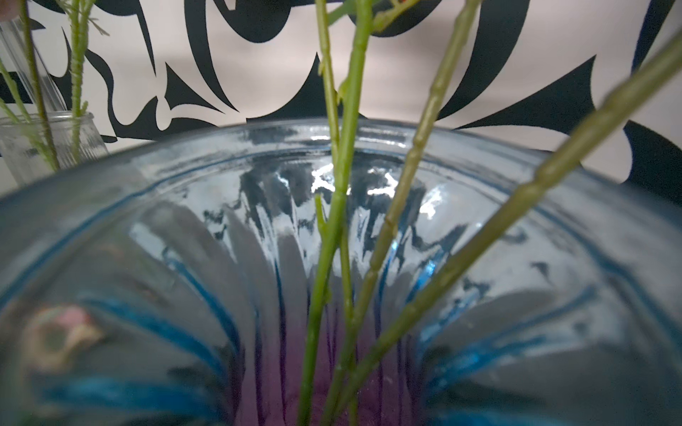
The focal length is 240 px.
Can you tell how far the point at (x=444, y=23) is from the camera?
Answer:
approx. 8.8 inches
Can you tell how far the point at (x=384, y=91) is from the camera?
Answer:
approx. 10.5 inches
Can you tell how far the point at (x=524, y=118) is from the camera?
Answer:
approx. 9.1 inches
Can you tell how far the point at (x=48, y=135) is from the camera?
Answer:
approx. 7.7 inches
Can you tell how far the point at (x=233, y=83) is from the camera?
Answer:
approx. 13.2 inches
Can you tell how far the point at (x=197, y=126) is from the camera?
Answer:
approx. 15.6 inches
